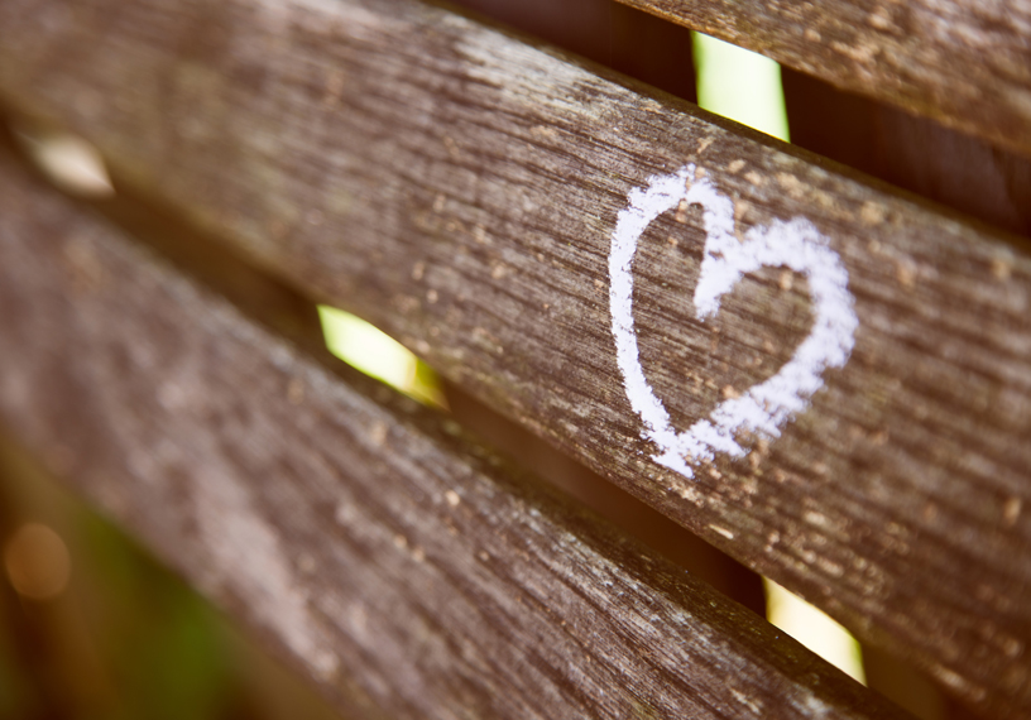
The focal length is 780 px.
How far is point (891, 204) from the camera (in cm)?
10.0
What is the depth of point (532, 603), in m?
0.134
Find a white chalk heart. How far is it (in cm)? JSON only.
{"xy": [708, 296], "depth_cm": 10.9}
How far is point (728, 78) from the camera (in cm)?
13.5
